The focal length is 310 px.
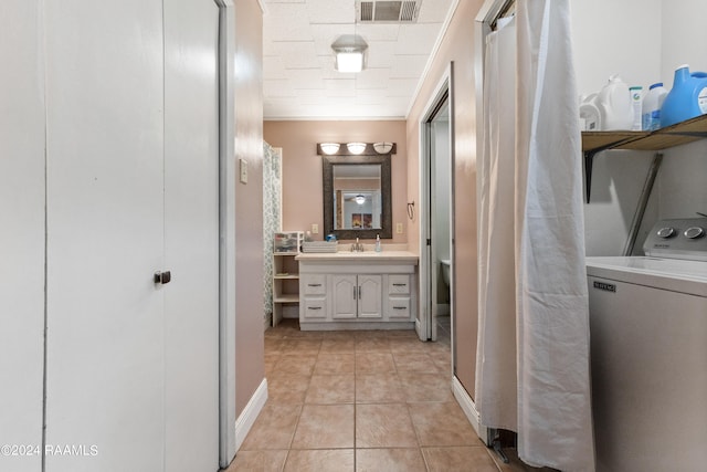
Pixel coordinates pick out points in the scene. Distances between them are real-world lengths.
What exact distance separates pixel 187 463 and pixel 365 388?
116 cm

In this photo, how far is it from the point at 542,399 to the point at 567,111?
0.95 m

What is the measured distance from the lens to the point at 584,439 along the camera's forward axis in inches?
39.3

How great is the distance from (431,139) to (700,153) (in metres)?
1.91

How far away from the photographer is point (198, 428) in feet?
3.82

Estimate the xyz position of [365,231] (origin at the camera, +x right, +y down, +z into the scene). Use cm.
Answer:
(14, -5, 374)

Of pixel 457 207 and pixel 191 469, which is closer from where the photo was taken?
pixel 191 469

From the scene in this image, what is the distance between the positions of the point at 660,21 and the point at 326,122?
289 cm

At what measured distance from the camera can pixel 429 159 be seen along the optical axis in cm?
293

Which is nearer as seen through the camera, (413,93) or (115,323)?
(115,323)

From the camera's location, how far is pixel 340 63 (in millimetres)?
2328

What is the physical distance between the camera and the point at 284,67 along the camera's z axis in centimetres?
261

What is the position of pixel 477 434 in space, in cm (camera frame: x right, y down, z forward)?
(61, 97, 153)

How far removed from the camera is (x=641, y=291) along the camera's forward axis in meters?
0.92

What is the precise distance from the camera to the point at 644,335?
91 centimetres

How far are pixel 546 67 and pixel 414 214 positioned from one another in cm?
224

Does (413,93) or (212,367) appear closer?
(212,367)

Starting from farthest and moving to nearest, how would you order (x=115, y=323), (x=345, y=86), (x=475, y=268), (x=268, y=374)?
(x=345, y=86) → (x=268, y=374) → (x=475, y=268) → (x=115, y=323)

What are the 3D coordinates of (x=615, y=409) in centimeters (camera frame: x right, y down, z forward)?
(85, 56, 101)

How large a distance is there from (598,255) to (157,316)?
179 centimetres

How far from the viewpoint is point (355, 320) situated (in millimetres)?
3209

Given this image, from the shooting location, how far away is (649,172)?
1436 mm

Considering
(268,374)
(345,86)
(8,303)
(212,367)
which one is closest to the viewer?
(8,303)
